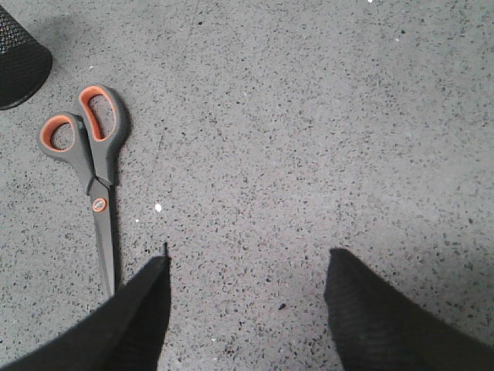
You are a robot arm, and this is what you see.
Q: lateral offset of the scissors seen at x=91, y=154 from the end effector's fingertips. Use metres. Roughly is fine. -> Just about 0.13m left.
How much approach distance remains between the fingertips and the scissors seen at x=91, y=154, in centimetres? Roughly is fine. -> 20cm or so.
